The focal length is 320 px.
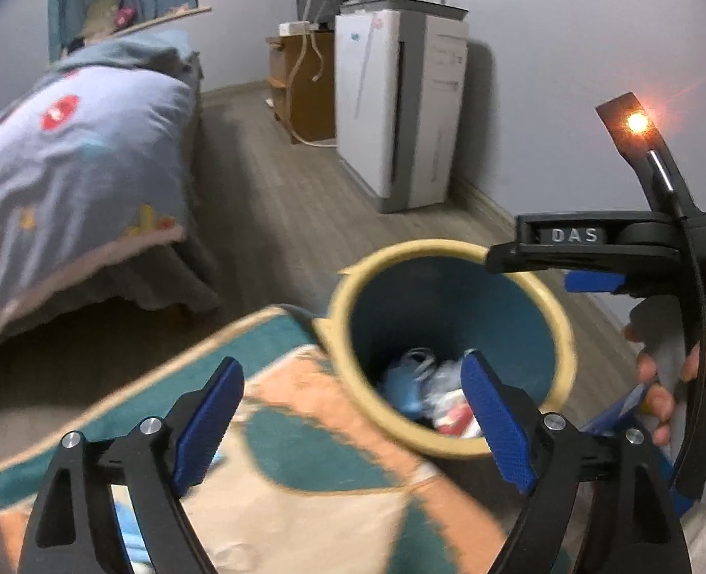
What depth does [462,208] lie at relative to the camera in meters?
0.93

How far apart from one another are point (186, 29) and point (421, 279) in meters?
2.94

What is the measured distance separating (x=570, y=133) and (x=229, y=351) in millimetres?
739

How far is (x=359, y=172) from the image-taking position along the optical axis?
3.109ft

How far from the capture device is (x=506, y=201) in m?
0.77

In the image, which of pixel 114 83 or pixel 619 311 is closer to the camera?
pixel 114 83

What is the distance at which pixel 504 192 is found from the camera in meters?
0.77

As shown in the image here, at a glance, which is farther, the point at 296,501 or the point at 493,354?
the point at 493,354

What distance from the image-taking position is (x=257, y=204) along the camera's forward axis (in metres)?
0.93

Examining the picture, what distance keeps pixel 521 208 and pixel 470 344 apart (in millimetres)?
475

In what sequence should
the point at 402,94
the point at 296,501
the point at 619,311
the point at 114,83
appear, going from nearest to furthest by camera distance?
1. the point at 296,501
2. the point at 114,83
3. the point at 619,311
4. the point at 402,94

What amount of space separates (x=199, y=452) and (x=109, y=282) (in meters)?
0.50

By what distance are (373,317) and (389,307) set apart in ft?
0.10

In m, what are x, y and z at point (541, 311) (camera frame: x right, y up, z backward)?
(0.220, -0.031, -0.321)

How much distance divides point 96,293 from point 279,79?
1233 millimetres

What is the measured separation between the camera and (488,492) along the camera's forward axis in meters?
0.39

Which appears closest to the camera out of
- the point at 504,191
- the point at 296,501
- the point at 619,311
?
the point at 296,501

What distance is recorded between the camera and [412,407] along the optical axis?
1.334 ft

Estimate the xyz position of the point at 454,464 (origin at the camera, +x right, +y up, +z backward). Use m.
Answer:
(0.162, -0.285, -0.429)

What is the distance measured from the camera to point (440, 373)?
45.7 centimetres

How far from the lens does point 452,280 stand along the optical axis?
1.319ft

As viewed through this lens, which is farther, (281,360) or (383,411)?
(281,360)

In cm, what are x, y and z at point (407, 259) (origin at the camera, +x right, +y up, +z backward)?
(6.5, 3.3, -37.5)
